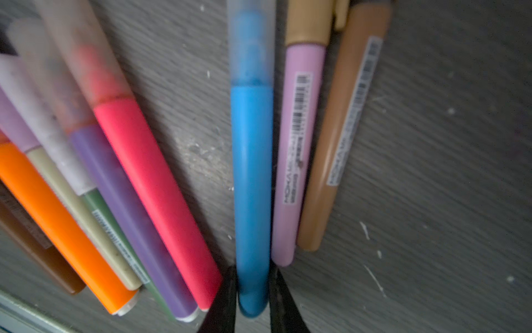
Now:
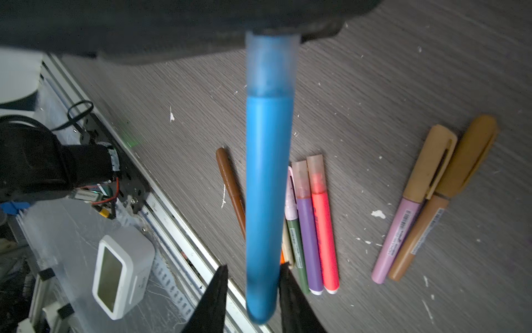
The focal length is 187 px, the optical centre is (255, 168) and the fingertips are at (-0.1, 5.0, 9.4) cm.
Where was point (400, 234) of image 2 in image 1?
[298, 146]
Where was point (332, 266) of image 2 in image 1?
[199, 255]
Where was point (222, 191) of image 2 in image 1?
out of view
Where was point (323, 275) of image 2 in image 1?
[187, 285]
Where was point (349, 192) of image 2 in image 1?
[184, 88]
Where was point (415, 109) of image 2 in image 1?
out of view
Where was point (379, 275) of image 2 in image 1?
[283, 251]
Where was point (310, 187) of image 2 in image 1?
[80, 94]
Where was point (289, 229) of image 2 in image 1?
[94, 214]
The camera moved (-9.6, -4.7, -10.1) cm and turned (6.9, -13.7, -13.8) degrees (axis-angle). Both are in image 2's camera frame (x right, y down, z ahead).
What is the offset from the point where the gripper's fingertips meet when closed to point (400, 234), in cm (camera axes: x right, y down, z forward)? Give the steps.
Match in image 1: (298, 146)
Lens distortion: small
Without the rotation = (298, 146) rotated by (-6.9, 13.7, 13.8) degrees = (350, 185)
Disparity in x = 350 − 400 = -50 px
Pixels from centre = 350 − 255 = 95 px
Depth = (focal length × move right − pixels from centre × move ahead) / disparity = (187 × (-9.6) − 95 × (-10.1)) / (-50) = (-1795.2 − (-959.5)) / (-50) = -835.7 / (-50) = 16.7 cm
Right of the camera ≈ 13.1 cm
Down from the camera ≈ 5.5 cm
From the fingertips = (right, down, depth) − fingertips = (13.1, 5.5, 16.7) − (-0.1, 5.0, 9.4) = (13.2, 0.5, 7.3) cm
Between the fingers? no
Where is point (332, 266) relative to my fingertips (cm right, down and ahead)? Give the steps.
Match in image 1: (199, 255)
Lens distortion: small
Without the rotation = (199, 255) rotated by (-6.9, 13.7, 13.8) degrees = (221, 267)
Disparity in x = 221 − 332 = -111 px
Pixels from centre = 221 − 255 = -34 px
Depth = (focal length × move right − pixels from centre × move ahead) / disparity = (187 × (-9.6) − (-34) × (-10.1)) / (-111) = (-1795.2 − 343.4) / (-111) = -2138.6 / (-111) = 19.3 cm
Right of the camera ≈ 8.1 cm
Down from the camera ≈ 9.5 cm
From the fingertips = (right, down, depth) − fingertips = (8.1, 9.5, 19.3) − (-0.1, 5.0, 9.4) = (8.2, 4.5, 9.9) cm
Between the fingers? no
